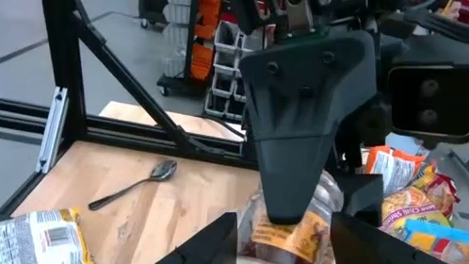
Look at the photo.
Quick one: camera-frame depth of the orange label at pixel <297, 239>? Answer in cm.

10.3

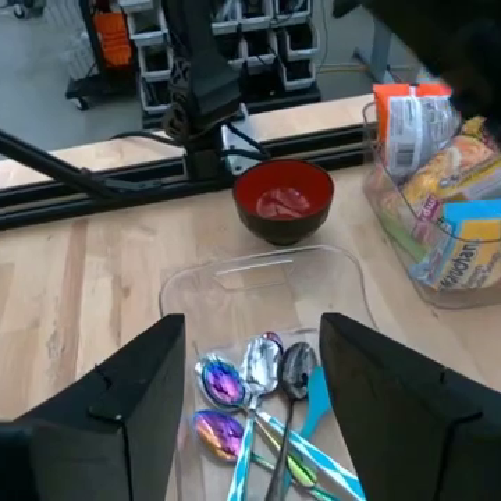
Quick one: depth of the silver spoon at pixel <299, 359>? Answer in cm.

41.1

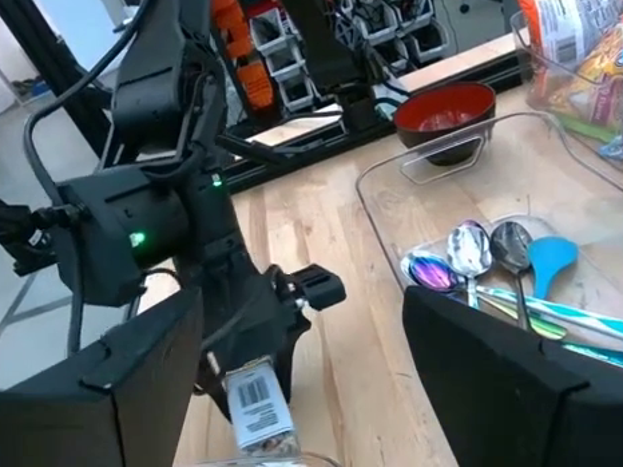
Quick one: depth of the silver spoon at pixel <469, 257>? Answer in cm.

37.8

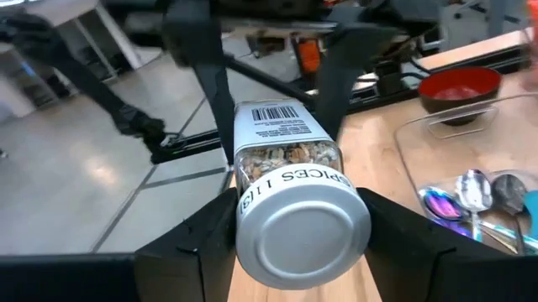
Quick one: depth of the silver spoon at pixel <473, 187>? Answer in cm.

32.5

